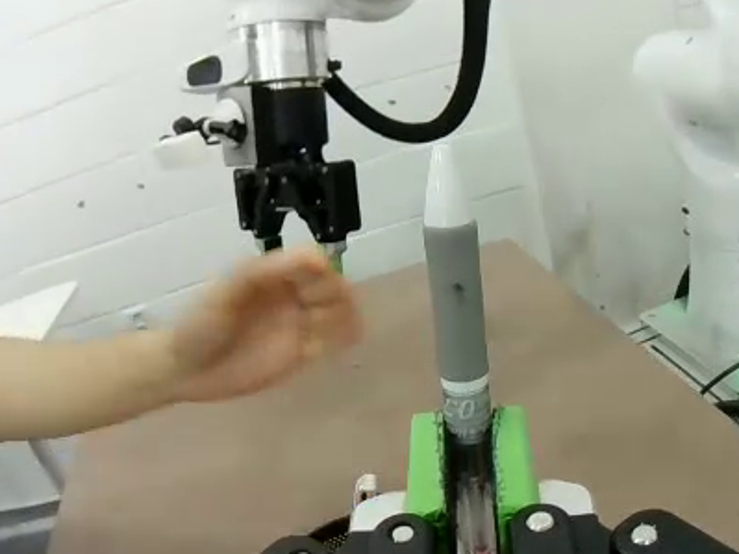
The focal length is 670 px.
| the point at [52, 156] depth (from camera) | 1.66 m |
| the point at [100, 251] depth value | 1.77 m |
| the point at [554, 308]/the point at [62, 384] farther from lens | The point at [554, 308] |
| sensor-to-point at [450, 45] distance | 1.66 m |
